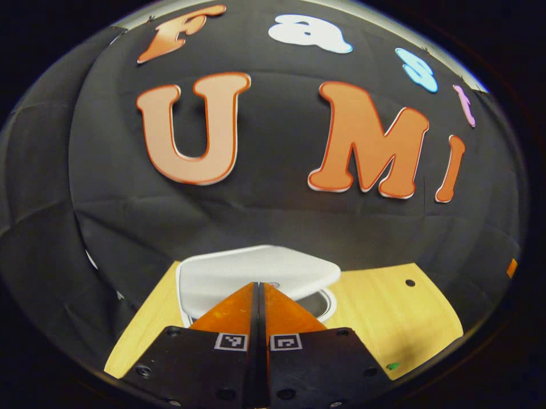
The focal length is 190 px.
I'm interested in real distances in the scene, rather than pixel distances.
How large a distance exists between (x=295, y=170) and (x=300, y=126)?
119 millimetres

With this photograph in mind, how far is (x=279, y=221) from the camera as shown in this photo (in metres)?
0.514

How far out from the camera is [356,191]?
18.20 inches

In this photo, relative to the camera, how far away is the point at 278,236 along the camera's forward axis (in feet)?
1.789

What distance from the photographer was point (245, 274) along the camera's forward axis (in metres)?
0.233

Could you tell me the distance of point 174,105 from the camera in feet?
1.125

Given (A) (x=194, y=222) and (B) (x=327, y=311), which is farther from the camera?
(A) (x=194, y=222)

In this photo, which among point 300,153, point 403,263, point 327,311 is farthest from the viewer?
point 403,263

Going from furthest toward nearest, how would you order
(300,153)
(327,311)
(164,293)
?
(164,293)
(300,153)
(327,311)

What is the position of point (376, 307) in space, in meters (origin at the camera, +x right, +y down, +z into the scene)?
(0.387, 0.409, 0.478)

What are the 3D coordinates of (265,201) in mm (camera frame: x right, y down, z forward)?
(-18, -9, 476)

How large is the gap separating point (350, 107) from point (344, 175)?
196mm

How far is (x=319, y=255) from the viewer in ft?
1.988

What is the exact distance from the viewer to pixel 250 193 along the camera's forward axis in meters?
0.463

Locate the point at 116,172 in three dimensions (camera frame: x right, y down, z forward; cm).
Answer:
(-46.1, -11.4, 38.7)

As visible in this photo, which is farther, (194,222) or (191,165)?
(194,222)

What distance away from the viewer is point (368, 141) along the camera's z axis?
386 millimetres

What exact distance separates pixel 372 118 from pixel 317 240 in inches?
17.25

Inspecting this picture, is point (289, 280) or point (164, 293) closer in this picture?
point (289, 280)

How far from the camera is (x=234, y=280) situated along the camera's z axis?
0.219 m

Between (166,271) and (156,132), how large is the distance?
64.8cm

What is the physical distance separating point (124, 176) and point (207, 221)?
0.310 m

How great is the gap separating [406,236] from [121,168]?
1.030 metres
